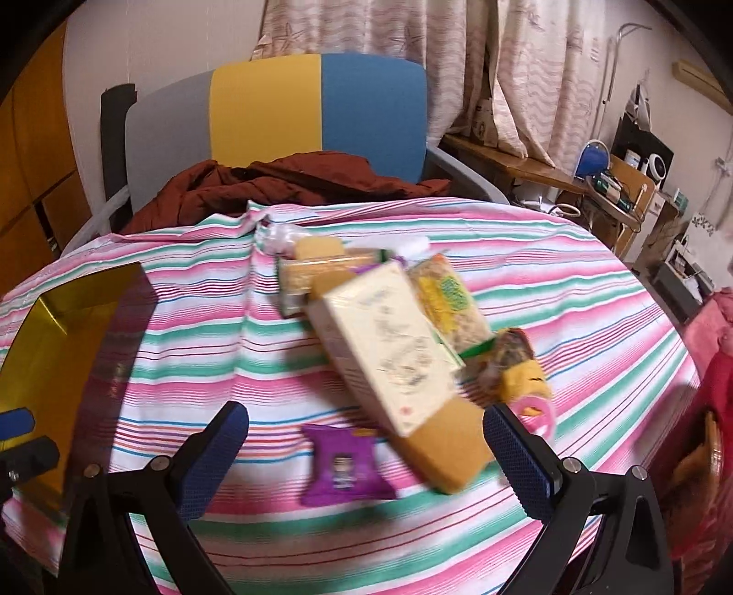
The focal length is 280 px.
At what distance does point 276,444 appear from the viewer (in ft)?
0.612

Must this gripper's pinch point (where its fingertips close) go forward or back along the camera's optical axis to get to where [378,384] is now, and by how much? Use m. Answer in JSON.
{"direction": "forward", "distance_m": 0.030}

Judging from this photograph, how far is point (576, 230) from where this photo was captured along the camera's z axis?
20.00 inches

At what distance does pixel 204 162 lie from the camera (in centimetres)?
50.7

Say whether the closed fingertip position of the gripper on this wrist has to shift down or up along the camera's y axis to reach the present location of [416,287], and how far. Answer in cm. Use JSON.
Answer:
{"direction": "up", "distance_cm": 6.8}

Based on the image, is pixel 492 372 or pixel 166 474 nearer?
pixel 166 474

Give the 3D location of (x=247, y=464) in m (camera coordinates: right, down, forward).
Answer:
(-0.084, 0.103, 0.172)

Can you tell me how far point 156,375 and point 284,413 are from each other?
14.0cm

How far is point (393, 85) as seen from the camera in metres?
0.713

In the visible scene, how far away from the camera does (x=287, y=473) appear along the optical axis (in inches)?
6.75

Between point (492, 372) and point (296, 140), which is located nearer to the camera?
point (492, 372)

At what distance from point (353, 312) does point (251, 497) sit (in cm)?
14.5

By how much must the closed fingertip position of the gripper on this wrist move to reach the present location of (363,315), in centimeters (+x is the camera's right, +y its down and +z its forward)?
(-0.2, -3.9, 2.9)

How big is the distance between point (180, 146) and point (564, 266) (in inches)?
44.30

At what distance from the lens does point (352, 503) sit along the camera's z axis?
0.161 metres

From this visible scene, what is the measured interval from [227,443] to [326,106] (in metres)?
0.974

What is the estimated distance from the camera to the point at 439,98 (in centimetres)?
83.3

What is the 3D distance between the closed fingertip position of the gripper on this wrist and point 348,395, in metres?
0.093

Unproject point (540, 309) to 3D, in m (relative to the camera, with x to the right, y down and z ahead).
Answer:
(0.225, -0.015, 0.313)

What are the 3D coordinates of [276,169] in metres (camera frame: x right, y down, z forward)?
(-0.181, -0.311, 0.500)

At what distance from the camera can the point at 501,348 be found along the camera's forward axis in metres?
0.214

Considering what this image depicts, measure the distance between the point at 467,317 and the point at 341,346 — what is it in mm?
129

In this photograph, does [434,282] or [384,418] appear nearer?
[384,418]

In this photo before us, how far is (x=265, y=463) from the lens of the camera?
17.4 cm

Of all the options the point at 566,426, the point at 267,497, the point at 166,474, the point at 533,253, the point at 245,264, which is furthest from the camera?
the point at 533,253

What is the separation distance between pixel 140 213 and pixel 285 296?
52.7cm

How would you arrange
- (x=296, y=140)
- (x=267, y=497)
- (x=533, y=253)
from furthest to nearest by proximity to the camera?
(x=296, y=140) > (x=533, y=253) > (x=267, y=497)
